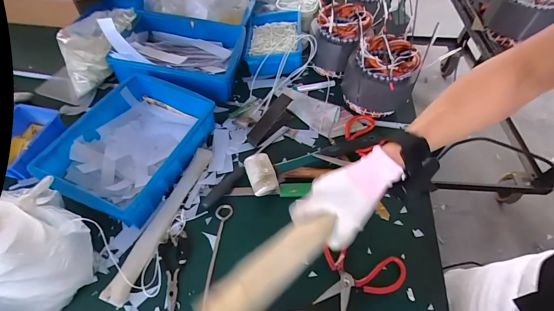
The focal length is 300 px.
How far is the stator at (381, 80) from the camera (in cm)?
66.7
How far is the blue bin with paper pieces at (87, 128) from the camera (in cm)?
57.0
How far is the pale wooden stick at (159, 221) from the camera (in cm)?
52.6
